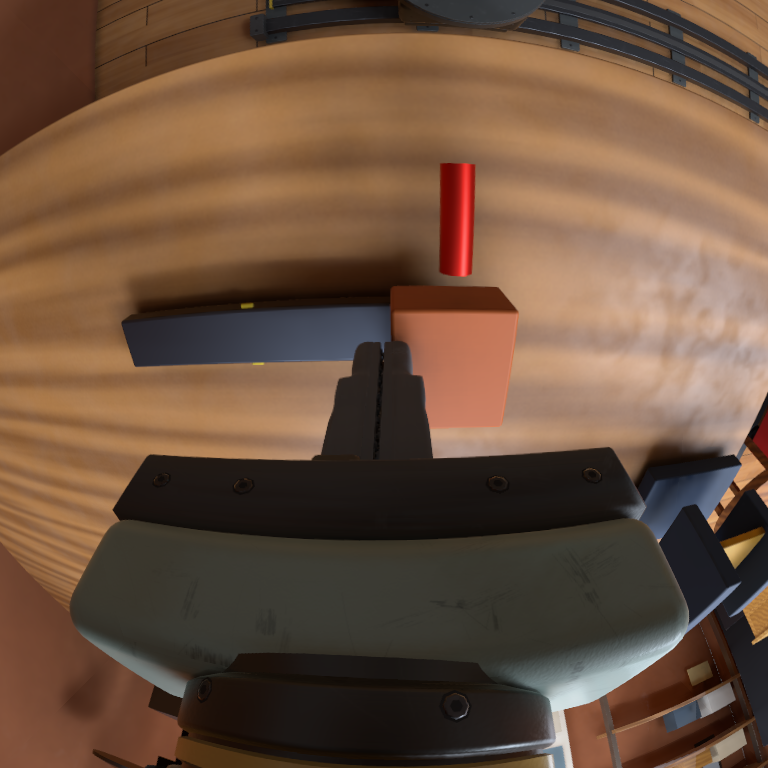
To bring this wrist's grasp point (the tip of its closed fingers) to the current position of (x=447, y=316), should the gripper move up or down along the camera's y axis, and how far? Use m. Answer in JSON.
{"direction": "up", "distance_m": 0.018}

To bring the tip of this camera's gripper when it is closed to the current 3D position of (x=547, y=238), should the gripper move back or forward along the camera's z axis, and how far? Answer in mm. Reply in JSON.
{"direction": "forward", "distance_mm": 34}

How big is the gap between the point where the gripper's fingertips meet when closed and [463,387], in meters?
0.039

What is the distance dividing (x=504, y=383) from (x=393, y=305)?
62 millimetres

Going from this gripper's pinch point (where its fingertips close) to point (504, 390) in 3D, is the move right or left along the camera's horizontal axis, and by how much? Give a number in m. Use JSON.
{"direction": "right", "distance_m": 0.056}

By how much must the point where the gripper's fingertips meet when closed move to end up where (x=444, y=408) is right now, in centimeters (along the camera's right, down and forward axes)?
(2.9, 2.1, 1.5)

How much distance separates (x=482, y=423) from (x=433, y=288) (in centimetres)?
7.0

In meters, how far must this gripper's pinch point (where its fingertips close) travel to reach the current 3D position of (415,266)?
0.076

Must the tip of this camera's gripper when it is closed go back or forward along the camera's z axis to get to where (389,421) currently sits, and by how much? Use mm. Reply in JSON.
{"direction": "back", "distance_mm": 53}

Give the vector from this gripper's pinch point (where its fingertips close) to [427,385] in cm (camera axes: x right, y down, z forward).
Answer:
(2.0, 1.0, 0.8)

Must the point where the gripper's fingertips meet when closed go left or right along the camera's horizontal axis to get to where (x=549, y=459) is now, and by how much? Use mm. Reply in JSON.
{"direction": "right", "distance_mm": 35}

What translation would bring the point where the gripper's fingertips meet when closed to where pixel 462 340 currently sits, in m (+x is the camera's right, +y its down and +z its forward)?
(0.034, -0.009, -0.004)

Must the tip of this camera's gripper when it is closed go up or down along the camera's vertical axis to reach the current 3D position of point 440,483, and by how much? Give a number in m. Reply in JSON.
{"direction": "down", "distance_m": 0.028}

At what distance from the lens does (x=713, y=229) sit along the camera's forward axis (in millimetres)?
181

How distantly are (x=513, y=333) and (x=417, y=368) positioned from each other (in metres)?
0.045

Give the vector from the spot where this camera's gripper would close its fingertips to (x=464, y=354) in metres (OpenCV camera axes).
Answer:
(0.035, -0.003, 0.000)

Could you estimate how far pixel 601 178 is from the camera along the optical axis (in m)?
0.176

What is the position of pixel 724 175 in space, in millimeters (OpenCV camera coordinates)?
(233, -143, 159)

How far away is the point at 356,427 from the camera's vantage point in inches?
4.23

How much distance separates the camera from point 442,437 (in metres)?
0.274
